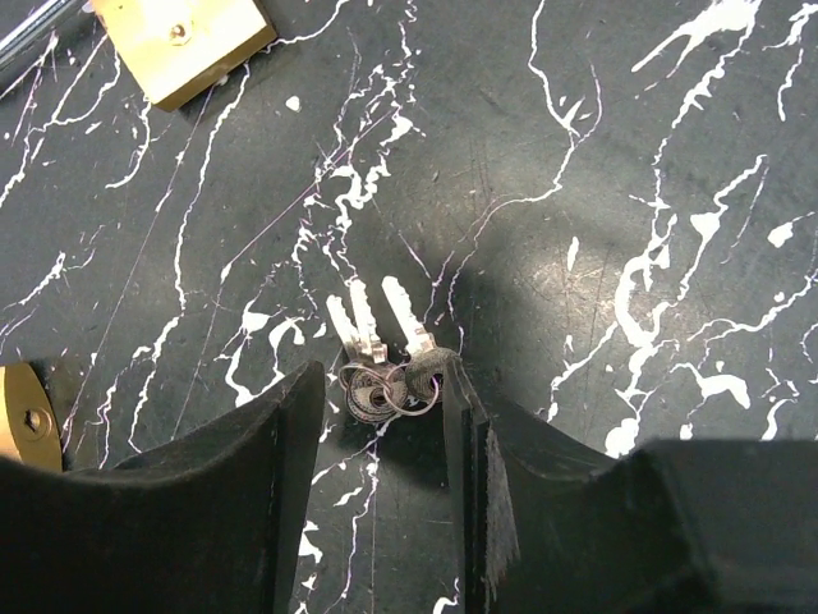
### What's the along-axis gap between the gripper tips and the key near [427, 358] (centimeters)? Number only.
1.0

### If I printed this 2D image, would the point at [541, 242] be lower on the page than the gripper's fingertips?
no

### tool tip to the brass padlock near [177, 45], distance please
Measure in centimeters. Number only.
11.8

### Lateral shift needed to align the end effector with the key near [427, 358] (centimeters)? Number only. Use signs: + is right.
1.4

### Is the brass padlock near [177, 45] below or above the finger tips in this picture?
above

